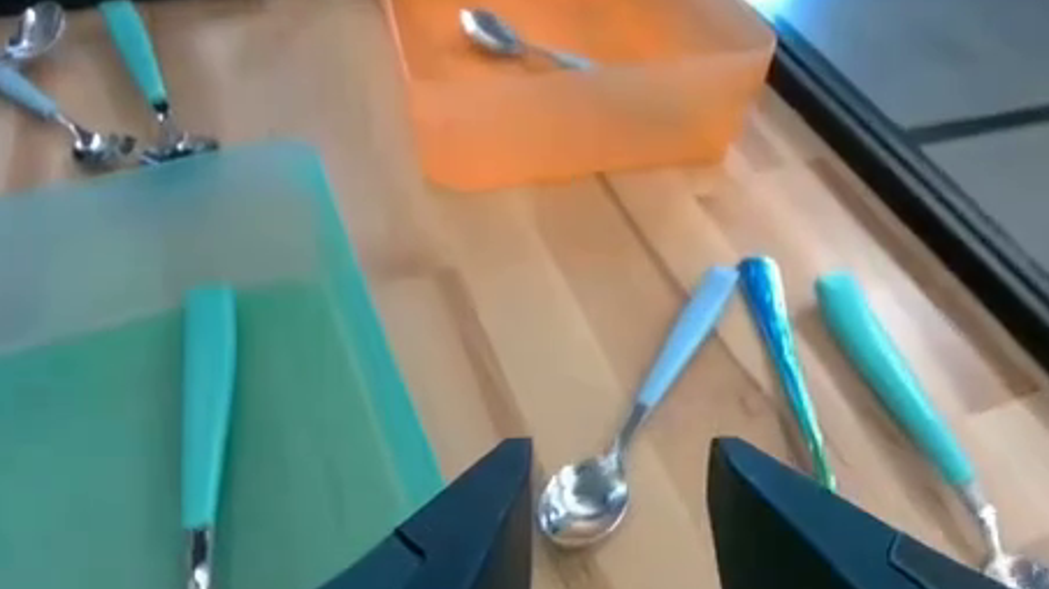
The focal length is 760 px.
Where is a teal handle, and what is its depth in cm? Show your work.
Position in the image: (852, 321)
Endpoints: (824, 276), (958, 485)
Apparent size = sqrt((958 - 824)**2 + (485 - 276)**2) = 248 px
Physical size ~ 10.7 cm
Depth = focal length * physical size / apparent size = 760 * 10.7 / 248 = 32.8 cm
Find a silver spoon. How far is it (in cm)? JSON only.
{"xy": [583, 497], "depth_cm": 27.2}
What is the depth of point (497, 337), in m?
0.328
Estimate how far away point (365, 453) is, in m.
0.288
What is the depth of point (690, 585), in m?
0.263
